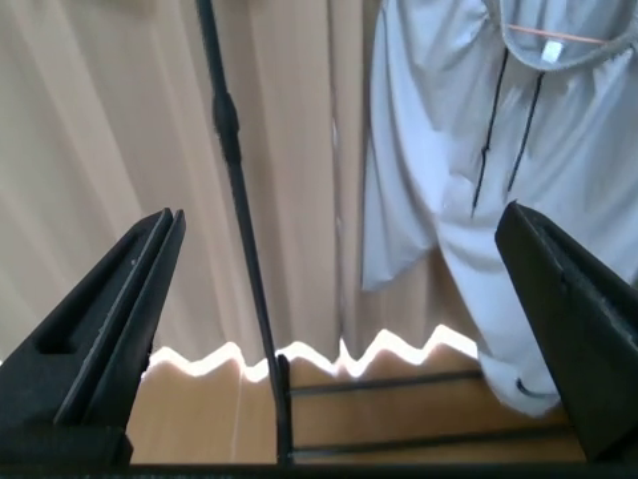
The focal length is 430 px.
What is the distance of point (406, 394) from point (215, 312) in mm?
551

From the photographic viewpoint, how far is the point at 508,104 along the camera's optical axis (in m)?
0.567

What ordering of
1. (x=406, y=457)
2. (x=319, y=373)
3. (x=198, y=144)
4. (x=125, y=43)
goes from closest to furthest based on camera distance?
1. (x=125, y=43)
2. (x=198, y=144)
3. (x=406, y=457)
4. (x=319, y=373)

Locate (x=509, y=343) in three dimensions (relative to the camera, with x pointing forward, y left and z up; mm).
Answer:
(750, -322, -176)

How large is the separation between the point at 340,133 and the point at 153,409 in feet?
2.973

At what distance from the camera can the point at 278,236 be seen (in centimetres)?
101.0

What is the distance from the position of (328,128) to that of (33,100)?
0.522m

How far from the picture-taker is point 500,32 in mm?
540

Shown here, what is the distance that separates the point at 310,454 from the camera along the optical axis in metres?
1.058

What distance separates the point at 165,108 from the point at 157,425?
32.50 inches

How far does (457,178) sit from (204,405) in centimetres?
90.0

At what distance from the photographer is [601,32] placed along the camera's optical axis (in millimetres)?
480

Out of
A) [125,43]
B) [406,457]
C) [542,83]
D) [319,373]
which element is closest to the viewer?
[542,83]

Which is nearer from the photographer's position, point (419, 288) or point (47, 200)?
point (47, 200)

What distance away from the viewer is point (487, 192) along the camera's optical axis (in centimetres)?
65.7

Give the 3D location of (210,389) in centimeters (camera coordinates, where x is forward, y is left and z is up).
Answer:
(121.2, 30.5, -41.6)

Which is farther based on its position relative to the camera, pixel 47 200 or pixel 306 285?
pixel 306 285

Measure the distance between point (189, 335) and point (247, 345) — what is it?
0.520 ft

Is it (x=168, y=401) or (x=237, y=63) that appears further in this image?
(x=168, y=401)

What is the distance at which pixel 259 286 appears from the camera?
0.791 m

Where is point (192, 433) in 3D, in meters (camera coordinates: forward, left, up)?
(1.120, 0.331, -0.500)

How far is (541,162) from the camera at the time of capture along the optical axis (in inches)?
22.72

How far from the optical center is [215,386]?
1.219 metres
